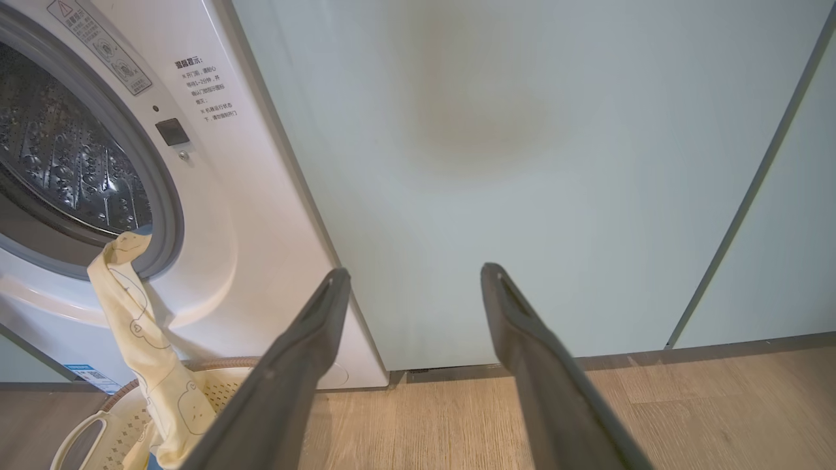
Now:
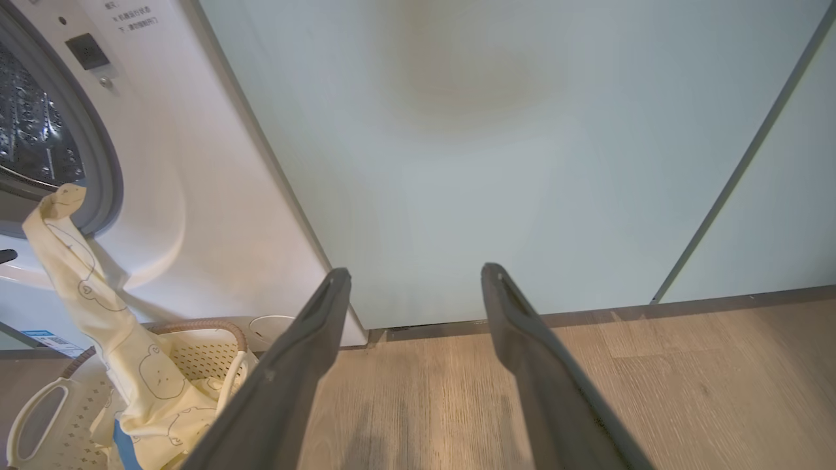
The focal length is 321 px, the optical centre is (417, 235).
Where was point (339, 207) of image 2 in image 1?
[371, 258]
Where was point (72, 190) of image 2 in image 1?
[131, 237]
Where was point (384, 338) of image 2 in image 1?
[404, 380]
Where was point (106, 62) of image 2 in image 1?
[186, 140]
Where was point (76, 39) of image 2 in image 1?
[164, 122]
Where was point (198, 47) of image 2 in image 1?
[266, 133]
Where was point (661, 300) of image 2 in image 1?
[676, 345]
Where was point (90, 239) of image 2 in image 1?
[145, 282]
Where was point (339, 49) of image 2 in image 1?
[380, 135]
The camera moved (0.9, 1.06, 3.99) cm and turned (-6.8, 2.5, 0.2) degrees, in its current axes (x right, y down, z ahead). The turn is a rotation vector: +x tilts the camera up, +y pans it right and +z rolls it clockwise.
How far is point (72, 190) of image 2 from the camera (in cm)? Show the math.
Same point in image 1: (131, 237)
Lens distortion: too large to triangulate
Estimated depth: about 33.7 cm
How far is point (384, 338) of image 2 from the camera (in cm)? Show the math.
Same point in image 1: (404, 380)
Lens distortion: small
With the camera's turn undone = (404, 380) rotated by (6.8, -2.5, -0.2) degrees = (391, 337)
Parallax in x = 391 - 384 = 7 px, too small to triangulate
Estimated depth: about 55.1 cm
